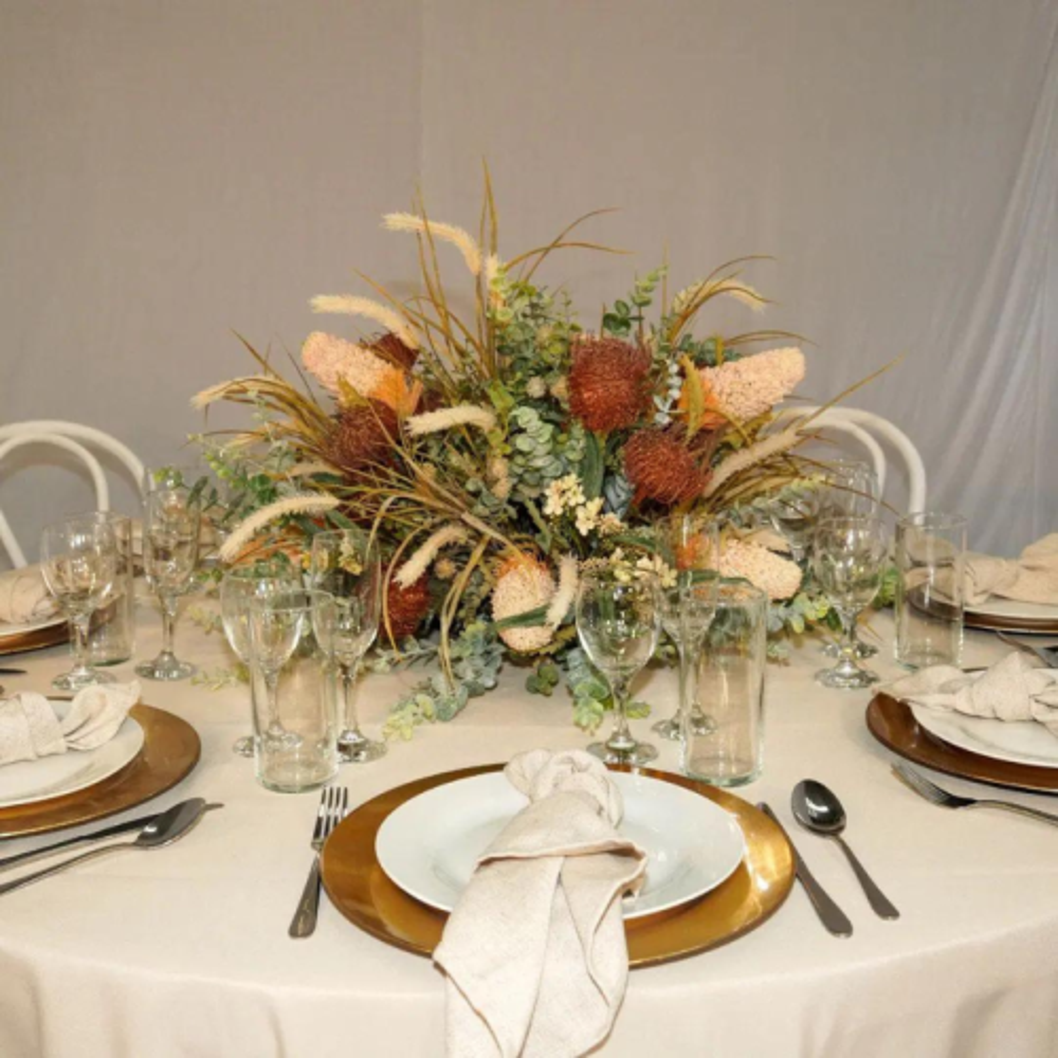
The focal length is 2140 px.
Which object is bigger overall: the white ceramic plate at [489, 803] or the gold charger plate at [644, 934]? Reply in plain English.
The gold charger plate, in real size.

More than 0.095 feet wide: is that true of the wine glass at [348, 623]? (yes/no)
Yes

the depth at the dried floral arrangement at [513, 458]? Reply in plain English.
It's roughly 6.3 feet from the lens.

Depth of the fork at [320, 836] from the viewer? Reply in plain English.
It's about 5.2 feet away.

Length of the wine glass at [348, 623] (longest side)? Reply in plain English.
Around 0.6 feet long.

